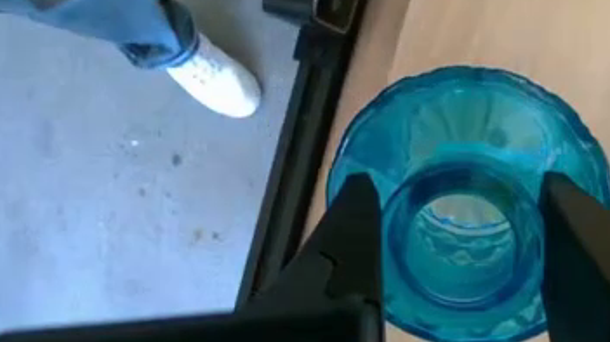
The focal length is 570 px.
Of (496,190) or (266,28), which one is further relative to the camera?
(266,28)

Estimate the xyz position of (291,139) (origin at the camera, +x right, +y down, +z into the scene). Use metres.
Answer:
(-0.006, -0.017, 0.298)

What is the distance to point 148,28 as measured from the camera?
0.99 meters

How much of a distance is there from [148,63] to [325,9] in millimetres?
894

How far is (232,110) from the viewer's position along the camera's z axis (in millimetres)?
1188

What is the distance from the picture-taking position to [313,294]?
0.07 meters

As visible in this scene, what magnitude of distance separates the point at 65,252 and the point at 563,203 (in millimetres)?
1439

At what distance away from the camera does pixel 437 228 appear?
0.11m

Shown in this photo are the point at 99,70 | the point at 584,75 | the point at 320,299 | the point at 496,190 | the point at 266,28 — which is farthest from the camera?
the point at 99,70

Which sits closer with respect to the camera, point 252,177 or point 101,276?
point 252,177

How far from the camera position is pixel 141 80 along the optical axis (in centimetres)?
129.1

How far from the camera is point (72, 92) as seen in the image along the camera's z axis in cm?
135.2

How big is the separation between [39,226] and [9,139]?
212 millimetres

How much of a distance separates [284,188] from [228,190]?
958 mm

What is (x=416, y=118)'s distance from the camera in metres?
0.11

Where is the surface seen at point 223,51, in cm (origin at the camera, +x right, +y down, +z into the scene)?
(-16.8, -25.6, 122.2)

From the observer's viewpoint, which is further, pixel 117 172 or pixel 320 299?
pixel 117 172

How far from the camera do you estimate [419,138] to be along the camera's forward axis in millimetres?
108

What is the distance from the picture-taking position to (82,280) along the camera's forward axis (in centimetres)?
138.4

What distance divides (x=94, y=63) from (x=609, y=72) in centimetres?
127.7

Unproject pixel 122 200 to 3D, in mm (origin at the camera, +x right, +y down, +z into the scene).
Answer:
(-391, 60, 1334)

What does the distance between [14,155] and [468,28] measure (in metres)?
1.40

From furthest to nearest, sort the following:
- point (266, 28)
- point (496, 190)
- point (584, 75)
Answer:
point (266, 28)
point (584, 75)
point (496, 190)
